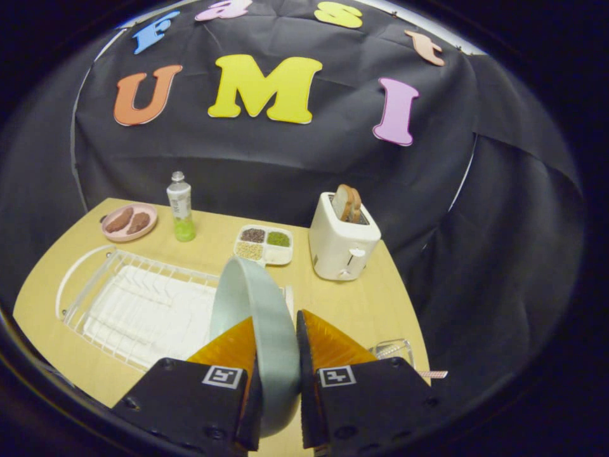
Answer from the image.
> What distance is the light wooden table at (354, 304) from the camera at? A rough figure will do. Answer in a sentence.
I'd estimate 43 centimetres.
> Can you tell how far the point at (387, 362) is from the camera? A rough figure will do. Answer in a sentence.
The camera is 6 centimetres from the point at (387, 362).
> How much more distant than the point at (257, 240) is the point at (445, 268)? A rough figure will do. Tell me briefly.
About 14 centimetres.
> distance camera the point at (358, 242)
A rough figure will do. Tell me briefly.
Approximately 43 centimetres.
> Range to the point at (243, 137)? A rough figure will do. Tell me briefly.
Close to 57 centimetres.
> How far into the scene is the point at (354, 267), counting from the camera? A rough figure will do. Tell me briefly.
Roughly 47 centimetres.
> I need the actual distance from the point at (243, 137) to the light wooden table at (354, 304), not the on-screen one. A rough figure will do. Tell me briefly.
~63 centimetres
> Give me the range from the camera to the point at (240, 184). A rough figure will do. Answer in a sentence.
It's roughly 66 centimetres from the lens.
